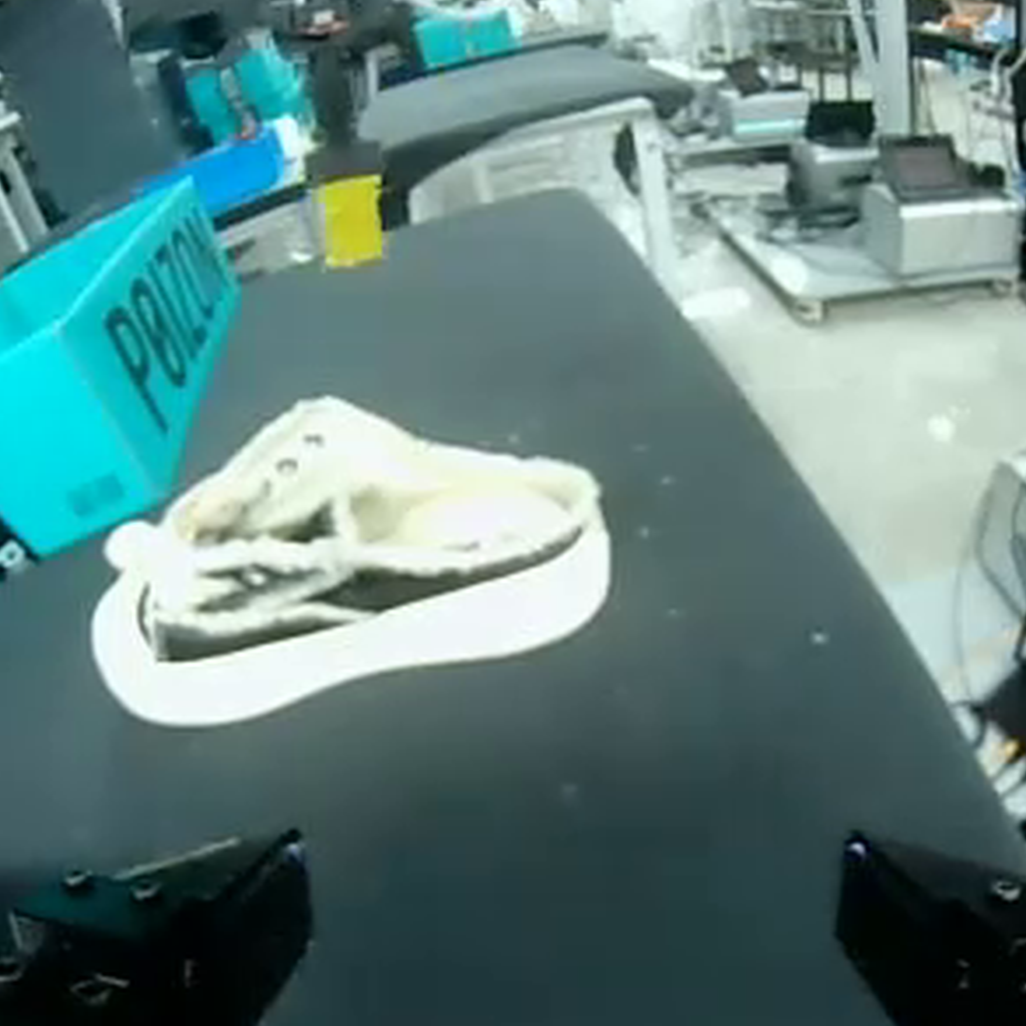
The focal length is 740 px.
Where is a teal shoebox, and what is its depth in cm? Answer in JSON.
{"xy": [40, 425], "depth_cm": 39.4}
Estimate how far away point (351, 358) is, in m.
0.550
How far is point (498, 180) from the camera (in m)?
2.651
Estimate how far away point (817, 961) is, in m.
0.214
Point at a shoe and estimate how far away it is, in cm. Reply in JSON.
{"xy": [351, 548], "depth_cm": 26.3}
